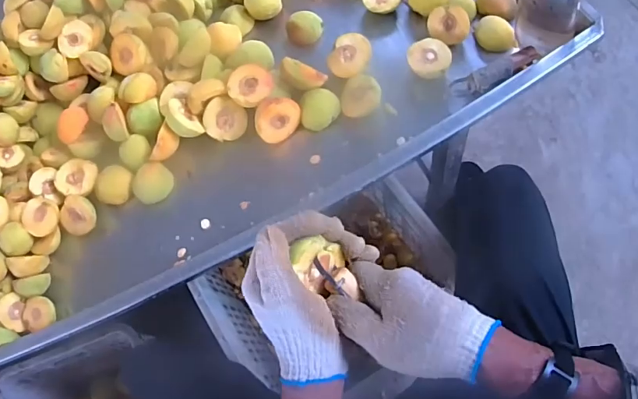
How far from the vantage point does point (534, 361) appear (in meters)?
0.343

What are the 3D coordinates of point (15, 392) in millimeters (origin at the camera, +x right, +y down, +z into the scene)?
(-607, 428, 799)

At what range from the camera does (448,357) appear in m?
0.348

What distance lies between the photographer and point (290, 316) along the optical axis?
36.3 cm

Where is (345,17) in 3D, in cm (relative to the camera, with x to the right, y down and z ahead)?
(4.9, -29.0, 73.6)

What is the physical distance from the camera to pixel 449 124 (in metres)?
0.571

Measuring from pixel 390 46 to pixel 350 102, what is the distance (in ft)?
0.423

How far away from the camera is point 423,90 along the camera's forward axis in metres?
0.656

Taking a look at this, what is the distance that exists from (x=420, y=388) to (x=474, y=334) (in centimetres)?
22.3

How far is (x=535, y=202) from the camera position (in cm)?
49.3

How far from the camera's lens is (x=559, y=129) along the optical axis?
1.057 m

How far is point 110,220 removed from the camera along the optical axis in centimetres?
69.4

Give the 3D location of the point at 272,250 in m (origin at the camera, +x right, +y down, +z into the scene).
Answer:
(-0.036, 0.040, 0.373)

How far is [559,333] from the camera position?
459 millimetres
